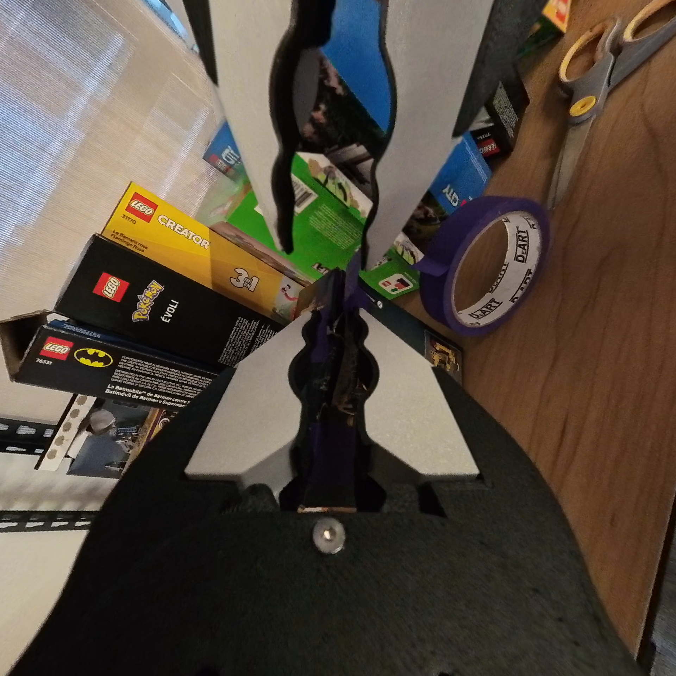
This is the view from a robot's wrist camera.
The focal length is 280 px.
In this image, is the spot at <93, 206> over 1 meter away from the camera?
No.
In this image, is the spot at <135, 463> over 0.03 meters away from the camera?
Yes.
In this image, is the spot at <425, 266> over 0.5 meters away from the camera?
No.
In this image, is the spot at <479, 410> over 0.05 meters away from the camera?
Yes.
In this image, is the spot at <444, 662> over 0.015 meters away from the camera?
Yes.
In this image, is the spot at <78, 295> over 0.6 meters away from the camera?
No.
